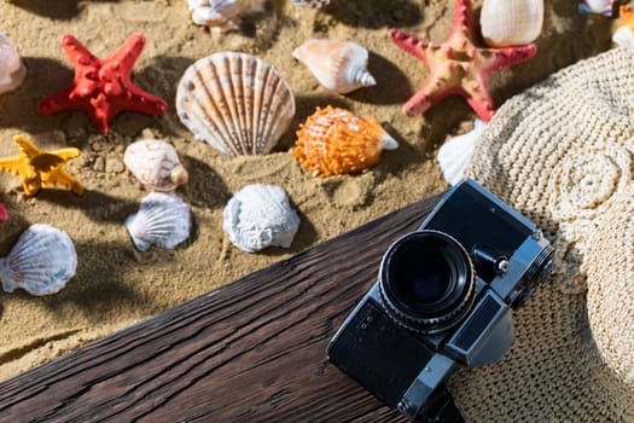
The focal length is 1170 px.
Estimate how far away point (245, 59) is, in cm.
83.8
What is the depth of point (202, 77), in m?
0.837
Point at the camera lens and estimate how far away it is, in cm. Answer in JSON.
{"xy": [426, 282], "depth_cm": 63.9}
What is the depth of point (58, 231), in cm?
80.9
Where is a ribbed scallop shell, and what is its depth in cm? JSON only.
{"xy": [234, 103], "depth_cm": 84.1}
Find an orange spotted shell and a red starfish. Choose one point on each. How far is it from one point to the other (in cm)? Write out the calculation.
Orange spotted shell: pixel (339, 142), depth ≈ 82.2 cm
Red starfish: pixel (103, 85), depth ≈ 80.9 cm
Offset across the image ≈ 16.8 cm
Depth offset = 82.2 − 80.9 = 1.3 cm
Straight-line distance = √(offset across the image² + depth offset²) = √(16.8² + 1.3²) = 16.9 cm
